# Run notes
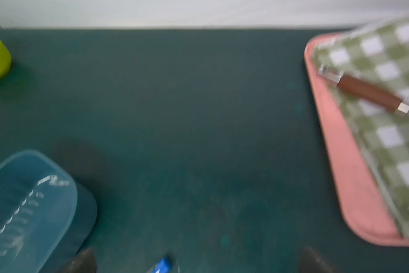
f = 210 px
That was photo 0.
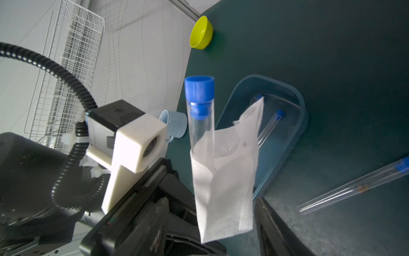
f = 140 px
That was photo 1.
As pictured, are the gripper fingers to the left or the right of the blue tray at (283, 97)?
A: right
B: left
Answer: B
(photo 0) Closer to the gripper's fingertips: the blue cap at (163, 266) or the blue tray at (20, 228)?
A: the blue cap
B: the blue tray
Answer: A
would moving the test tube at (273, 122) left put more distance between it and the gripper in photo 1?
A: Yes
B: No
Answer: B
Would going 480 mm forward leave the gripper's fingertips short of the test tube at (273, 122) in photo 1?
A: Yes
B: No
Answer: B
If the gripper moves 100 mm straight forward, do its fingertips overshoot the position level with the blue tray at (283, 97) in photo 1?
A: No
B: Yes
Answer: A
